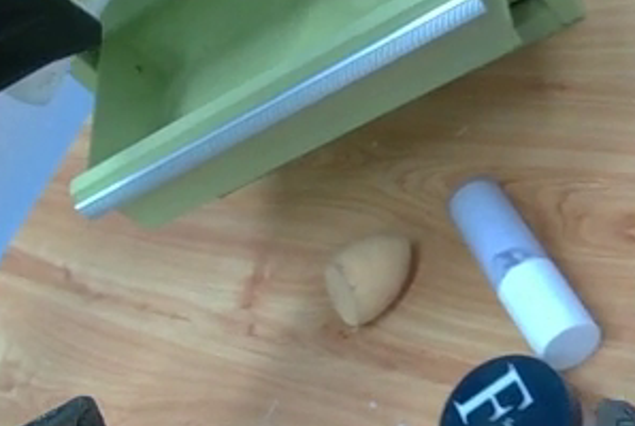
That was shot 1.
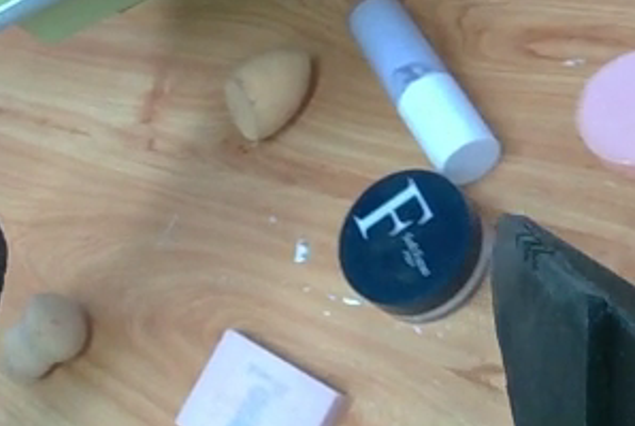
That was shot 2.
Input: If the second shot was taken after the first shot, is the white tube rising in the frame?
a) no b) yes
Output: b
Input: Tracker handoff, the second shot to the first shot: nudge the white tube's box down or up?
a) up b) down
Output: b
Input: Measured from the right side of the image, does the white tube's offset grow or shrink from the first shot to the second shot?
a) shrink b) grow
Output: b
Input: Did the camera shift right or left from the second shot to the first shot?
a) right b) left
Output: b
